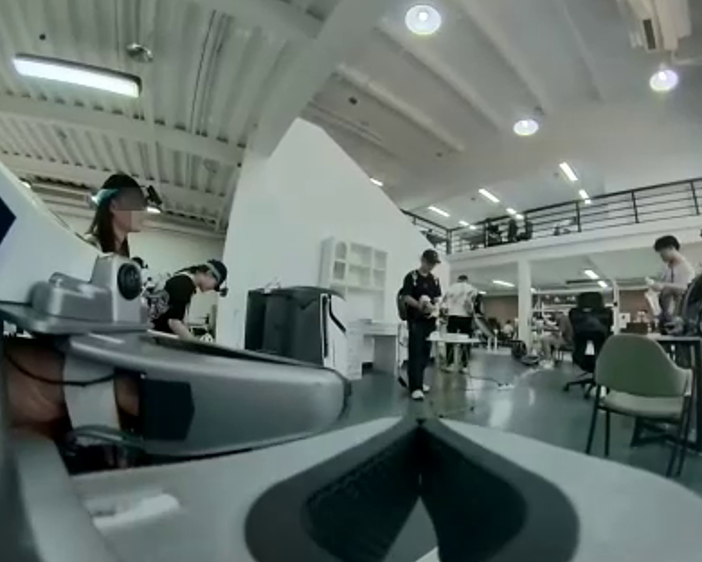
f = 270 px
Tell me if the spot at (396, 69) is beyond 7.5 m from the camera. Return a boolean. false
How far away does the spot at (362, 253) sit from the point where this was shot? ~4.15 m
How much distance separates the camera from the spot at (603, 74)? ~3.09 m
ok so the spot at (611, 193) and the spot at (296, 107), which one is further away from the camera in this shot the spot at (611, 193)
Measure the spot at (654, 148) to the spot at (396, 69), straight line. ~5.83 m
The spot at (224, 67) closer than the spot at (654, 148)? Return a boolean. true
